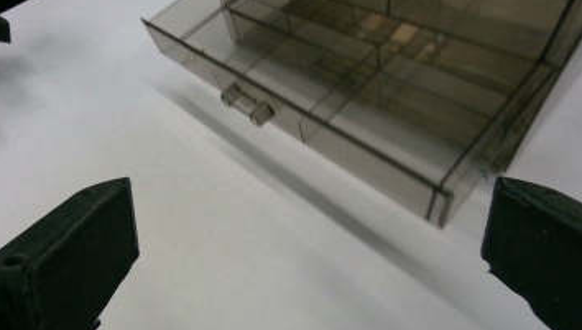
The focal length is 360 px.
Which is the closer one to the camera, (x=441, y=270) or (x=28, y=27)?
(x=441, y=270)

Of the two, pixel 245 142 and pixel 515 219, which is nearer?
pixel 515 219

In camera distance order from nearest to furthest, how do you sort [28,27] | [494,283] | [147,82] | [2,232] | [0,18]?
[494,283] < [2,232] < [147,82] < [0,18] < [28,27]

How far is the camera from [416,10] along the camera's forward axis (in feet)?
0.586

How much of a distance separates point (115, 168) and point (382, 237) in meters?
0.187

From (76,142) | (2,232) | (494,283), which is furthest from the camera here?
(76,142)

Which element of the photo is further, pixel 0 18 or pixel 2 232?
pixel 0 18

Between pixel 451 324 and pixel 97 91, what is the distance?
0.318 m

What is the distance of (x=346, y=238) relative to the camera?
0.635 feet

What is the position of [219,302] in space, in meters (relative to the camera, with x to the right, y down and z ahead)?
(-0.037, 0.071, 0.183)

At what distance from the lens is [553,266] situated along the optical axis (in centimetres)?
7.3

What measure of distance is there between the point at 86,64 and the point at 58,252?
1.125 ft

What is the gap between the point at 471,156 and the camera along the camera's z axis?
141 mm

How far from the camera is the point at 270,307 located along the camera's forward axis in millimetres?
178

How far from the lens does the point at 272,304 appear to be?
178 mm

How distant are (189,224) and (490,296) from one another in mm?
161

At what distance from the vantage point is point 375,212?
7.90 inches

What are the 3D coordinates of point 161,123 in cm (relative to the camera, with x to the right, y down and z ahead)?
(-10.0, -3.2, 27.1)

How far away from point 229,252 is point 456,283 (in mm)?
116

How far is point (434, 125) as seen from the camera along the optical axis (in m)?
0.223

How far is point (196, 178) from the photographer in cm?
23.4

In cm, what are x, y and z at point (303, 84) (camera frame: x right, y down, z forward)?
(0.9, -6.1, 27.2)

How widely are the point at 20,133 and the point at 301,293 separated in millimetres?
277
